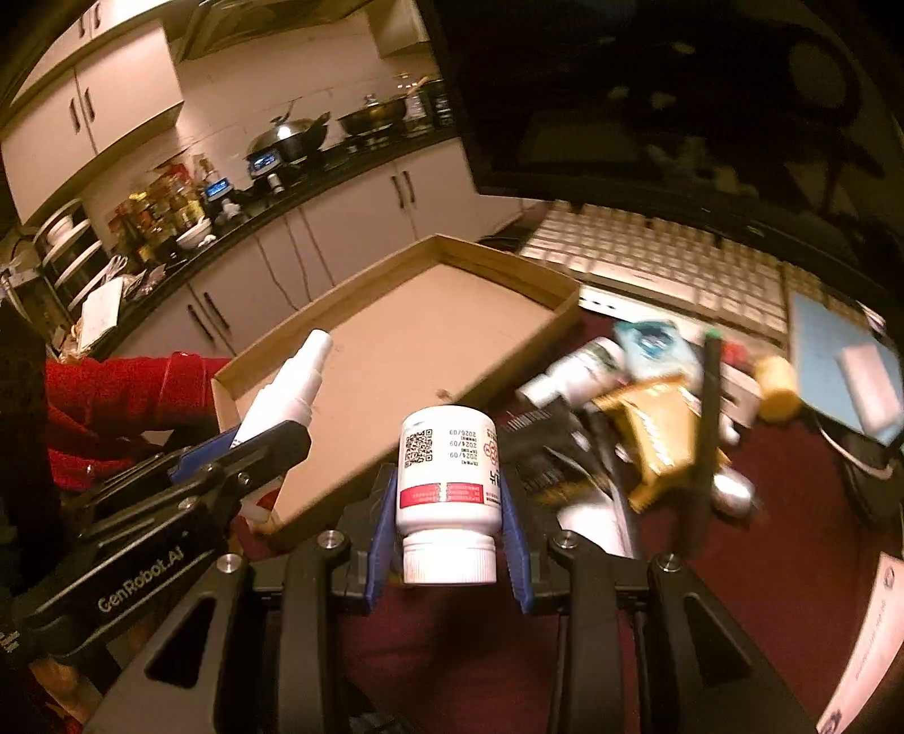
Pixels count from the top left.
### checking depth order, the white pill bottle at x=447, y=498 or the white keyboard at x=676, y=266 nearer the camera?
the white pill bottle

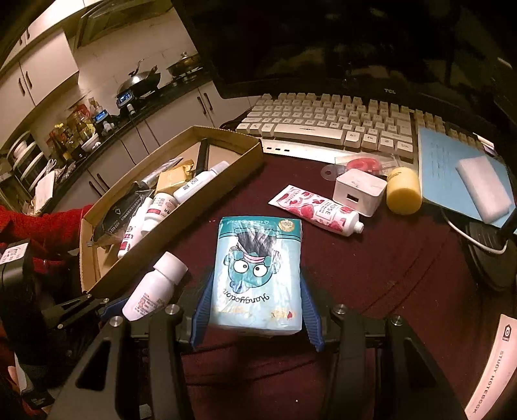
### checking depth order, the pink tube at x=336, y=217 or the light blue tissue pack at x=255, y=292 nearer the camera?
the light blue tissue pack

